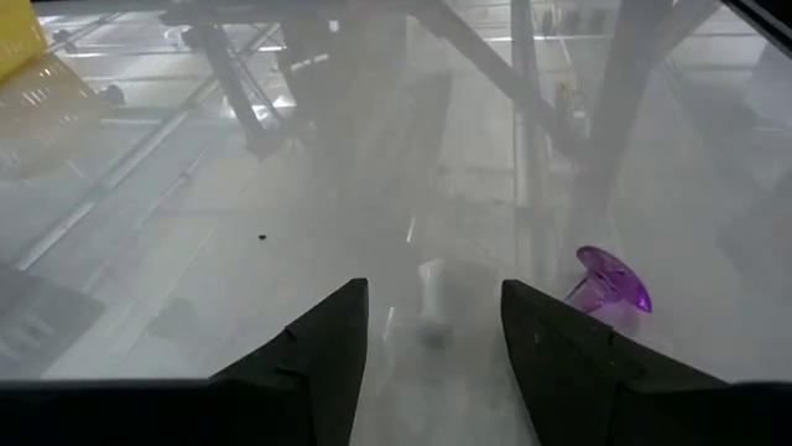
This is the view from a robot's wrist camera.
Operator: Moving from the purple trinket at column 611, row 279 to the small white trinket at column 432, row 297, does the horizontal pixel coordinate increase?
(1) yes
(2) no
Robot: (2) no
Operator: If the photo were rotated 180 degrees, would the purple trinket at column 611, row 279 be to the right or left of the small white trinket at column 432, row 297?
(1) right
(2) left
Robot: (2) left
